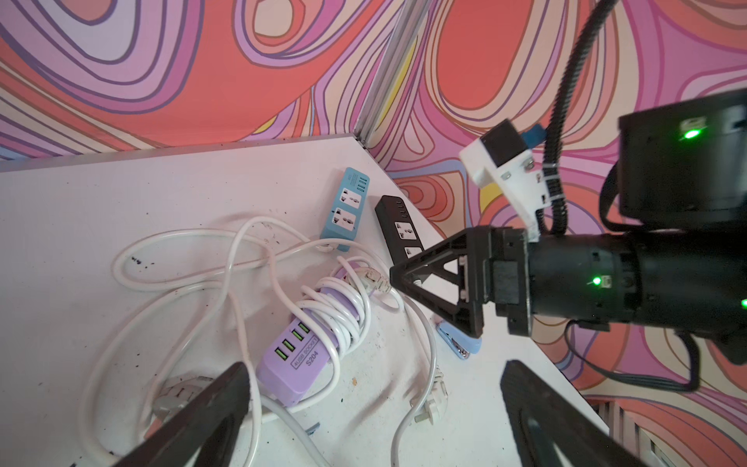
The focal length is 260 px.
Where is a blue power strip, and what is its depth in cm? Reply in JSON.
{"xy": [343, 221], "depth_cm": 41.6}
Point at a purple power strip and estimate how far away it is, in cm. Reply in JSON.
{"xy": [297, 355], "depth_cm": 23.5}
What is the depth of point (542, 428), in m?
0.073
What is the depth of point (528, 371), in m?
0.082
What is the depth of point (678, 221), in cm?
14.6
